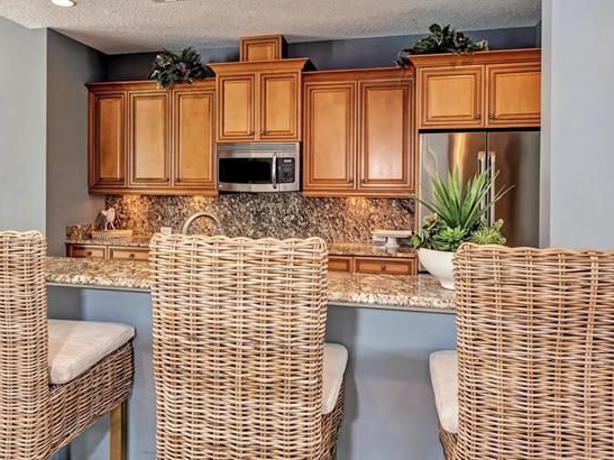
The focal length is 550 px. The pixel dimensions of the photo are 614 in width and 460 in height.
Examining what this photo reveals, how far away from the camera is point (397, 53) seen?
14.7 feet

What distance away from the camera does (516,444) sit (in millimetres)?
1245

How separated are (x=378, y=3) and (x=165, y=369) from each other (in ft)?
9.79

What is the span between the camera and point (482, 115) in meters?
3.88

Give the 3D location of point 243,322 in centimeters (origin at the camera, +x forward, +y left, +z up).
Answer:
(133, 16, -22)

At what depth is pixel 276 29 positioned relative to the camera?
420cm

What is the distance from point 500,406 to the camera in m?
1.24

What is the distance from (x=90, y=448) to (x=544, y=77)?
7.15ft

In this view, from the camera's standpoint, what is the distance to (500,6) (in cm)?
373

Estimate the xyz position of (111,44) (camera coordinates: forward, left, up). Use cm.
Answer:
(463, 172, 163)

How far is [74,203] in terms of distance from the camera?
465cm

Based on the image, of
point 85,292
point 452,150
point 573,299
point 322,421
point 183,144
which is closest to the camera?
point 573,299

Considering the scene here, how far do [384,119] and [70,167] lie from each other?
2.65 m

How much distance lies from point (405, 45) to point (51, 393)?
381cm

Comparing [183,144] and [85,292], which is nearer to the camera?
[85,292]

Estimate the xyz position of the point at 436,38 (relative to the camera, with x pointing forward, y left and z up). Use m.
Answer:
(3.89, -0.91, 1.37)

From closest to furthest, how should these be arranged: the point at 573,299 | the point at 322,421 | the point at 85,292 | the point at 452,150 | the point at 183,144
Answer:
the point at 573,299, the point at 322,421, the point at 85,292, the point at 452,150, the point at 183,144

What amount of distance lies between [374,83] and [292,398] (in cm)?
334

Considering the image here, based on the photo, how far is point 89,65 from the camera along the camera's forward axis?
15.6 feet

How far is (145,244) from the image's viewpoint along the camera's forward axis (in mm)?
4627

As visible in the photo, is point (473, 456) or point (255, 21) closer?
point (473, 456)

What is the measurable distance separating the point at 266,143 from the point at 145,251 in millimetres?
1312
